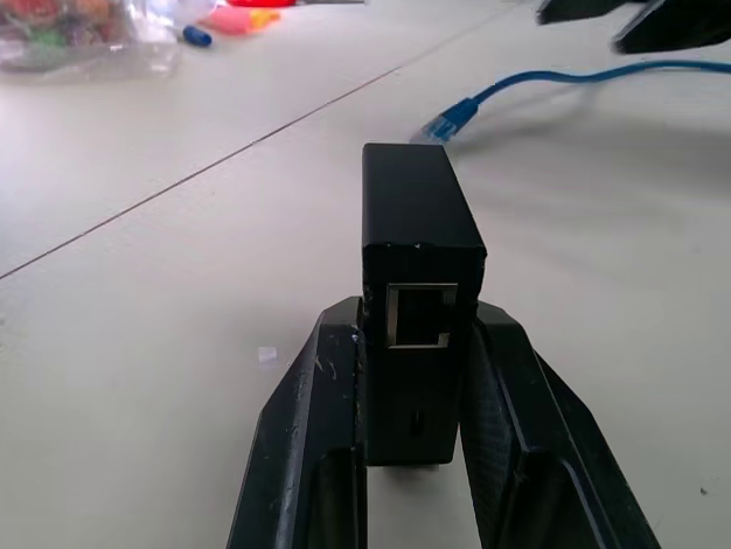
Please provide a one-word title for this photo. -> Grasp
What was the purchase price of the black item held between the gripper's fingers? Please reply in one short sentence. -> The price cannot be determined from the photo.
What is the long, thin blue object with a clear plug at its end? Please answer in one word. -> Cable
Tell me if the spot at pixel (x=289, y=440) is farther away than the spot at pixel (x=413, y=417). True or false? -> False.
